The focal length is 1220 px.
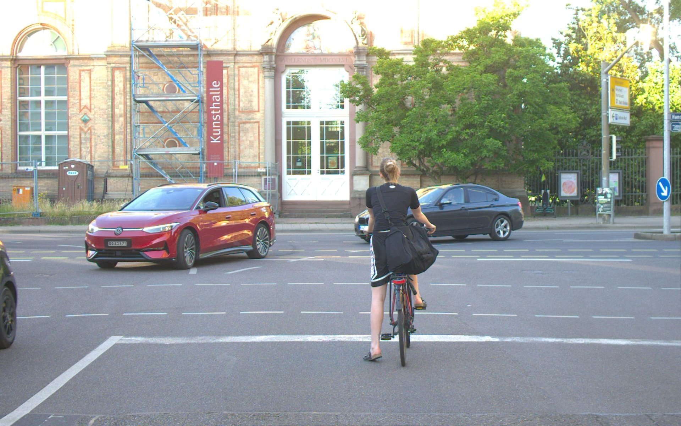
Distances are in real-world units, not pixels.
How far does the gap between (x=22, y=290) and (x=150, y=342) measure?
1332 mm

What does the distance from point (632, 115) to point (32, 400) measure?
120ft

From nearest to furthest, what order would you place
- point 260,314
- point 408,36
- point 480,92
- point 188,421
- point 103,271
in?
point 188,421 → point 260,314 → point 103,271 → point 480,92 → point 408,36

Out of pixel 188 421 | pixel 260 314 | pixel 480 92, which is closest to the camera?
pixel 188 421

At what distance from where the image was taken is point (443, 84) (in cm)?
4353

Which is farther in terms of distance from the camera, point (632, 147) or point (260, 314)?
point (632, 147)

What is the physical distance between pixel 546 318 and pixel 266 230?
10660 millimetres

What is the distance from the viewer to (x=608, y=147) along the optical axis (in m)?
50.2

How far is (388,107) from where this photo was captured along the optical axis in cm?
4367

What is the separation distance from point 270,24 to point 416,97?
697 cm

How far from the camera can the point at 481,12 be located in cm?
4755

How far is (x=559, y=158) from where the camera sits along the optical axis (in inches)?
1783

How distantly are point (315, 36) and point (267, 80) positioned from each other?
2.56 meters

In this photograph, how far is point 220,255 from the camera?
74.0 ft

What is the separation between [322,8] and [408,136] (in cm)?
595

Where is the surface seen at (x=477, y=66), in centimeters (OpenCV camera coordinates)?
(546, -552, 4765)

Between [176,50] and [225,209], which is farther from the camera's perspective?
[176,50]

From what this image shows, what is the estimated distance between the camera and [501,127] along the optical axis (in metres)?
43.1

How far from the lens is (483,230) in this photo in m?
29.9

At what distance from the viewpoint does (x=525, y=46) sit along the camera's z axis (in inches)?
1754

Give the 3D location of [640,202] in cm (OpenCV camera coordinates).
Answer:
(1259, -25, 5072)

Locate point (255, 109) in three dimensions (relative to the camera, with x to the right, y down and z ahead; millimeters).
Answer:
(-3249, -3869, 47655)

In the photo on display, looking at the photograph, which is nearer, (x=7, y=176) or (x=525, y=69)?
(x=525, y=69)
